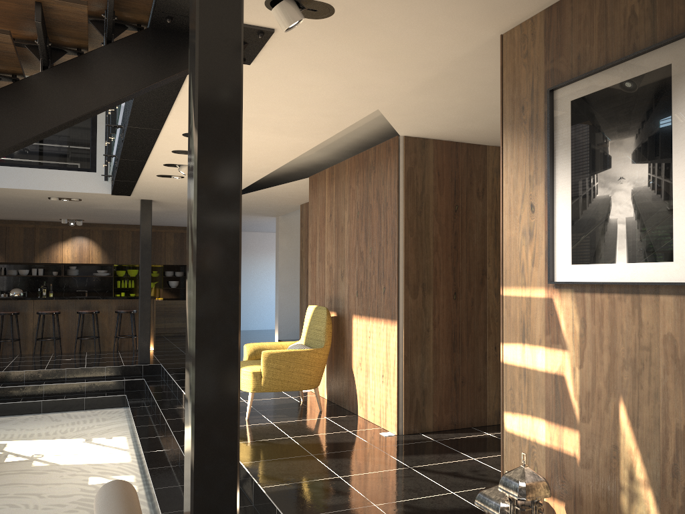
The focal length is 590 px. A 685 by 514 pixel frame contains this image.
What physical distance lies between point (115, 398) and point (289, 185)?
4136 millimetres

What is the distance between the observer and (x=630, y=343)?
2371mm

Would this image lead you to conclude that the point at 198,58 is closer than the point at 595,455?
Yes

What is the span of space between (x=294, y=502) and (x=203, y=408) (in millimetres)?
1796

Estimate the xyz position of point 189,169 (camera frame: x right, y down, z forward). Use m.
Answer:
(-0.59, -0.37, 2.29)

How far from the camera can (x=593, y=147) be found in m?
2.53

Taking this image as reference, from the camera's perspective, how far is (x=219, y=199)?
221 cm

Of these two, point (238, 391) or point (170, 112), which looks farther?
point (170, 112)

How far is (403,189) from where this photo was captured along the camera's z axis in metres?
5.38

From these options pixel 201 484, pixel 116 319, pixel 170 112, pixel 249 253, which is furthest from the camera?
pixel 249 253

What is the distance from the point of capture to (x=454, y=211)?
556 centimetres

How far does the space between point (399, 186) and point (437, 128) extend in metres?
0.62

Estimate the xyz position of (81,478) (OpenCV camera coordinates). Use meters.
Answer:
(-2.53, 2.06, 5.75)

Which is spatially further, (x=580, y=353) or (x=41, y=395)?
(x=41, y=395)

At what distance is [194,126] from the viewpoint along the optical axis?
86.5 inches

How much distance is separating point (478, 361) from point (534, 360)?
9.23 ft

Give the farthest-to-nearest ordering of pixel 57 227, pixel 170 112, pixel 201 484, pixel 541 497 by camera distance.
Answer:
pixel 57 227
pixel 170 112
pixel 541 497
pixel 201 484

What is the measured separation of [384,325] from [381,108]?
204cm

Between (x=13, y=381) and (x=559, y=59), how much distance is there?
8.90 metres

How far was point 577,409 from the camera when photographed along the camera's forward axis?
262 centimetres

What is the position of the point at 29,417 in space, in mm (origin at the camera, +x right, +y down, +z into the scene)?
(-4341, 2116, 8217)

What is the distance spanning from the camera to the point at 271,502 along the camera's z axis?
3715 millimetres

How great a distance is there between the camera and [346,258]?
252 inches
